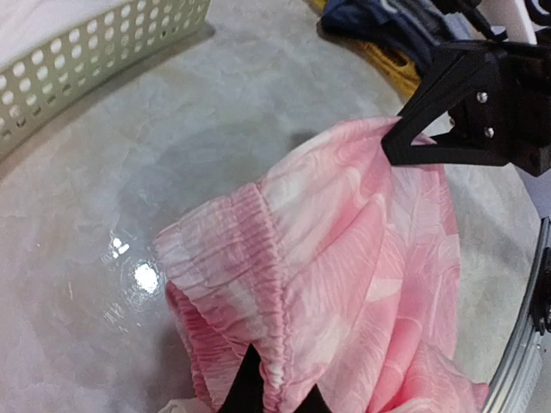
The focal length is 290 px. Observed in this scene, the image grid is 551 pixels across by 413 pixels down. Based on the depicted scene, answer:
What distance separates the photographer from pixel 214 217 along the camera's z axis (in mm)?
94

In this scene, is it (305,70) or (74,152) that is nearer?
(74,152)

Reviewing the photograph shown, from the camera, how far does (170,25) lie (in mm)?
227

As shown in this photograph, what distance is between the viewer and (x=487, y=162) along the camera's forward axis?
0.455 feet

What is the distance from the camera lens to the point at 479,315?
0.914 feet

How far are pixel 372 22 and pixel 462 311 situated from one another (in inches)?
14.69

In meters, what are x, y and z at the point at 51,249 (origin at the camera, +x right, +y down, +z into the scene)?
(-0.151, 0.033, 0.159)

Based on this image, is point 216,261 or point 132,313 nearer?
point 216,261

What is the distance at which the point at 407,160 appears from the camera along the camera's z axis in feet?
0.497

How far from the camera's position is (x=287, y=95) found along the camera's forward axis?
0.285m

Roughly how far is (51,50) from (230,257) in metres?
0.183

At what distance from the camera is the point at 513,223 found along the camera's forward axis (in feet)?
1.269

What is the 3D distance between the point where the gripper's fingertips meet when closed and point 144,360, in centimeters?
11.7

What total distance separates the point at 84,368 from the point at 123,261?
0.079 m

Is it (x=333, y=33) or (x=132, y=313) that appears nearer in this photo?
(x=132, y=313)

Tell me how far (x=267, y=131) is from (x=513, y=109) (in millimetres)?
197

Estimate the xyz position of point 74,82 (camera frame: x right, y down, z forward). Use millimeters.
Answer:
(-155, -94, 179)

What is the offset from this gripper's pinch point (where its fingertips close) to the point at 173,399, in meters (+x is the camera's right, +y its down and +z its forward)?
(-0.065, 0.076, 0.061)

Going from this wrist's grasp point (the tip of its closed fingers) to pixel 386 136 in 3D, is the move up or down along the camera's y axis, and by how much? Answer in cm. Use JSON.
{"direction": "up", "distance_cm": 8.9}

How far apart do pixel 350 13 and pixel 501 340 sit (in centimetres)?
48.7

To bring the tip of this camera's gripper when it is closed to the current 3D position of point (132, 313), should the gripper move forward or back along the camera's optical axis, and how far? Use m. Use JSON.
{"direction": "forward", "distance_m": 0.074}

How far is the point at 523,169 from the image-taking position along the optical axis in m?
0.126

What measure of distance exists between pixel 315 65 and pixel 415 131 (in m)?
0.221

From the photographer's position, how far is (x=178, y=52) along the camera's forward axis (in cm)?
25.8

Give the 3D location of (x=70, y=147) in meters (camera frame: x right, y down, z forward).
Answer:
(-0.158, -0.042, 0.187)

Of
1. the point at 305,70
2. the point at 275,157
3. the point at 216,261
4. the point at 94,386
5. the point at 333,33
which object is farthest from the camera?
the point at 333,33

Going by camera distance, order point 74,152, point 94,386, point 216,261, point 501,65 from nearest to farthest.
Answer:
point 216,261 → point 501,65 → point 94,386 → point 74,152
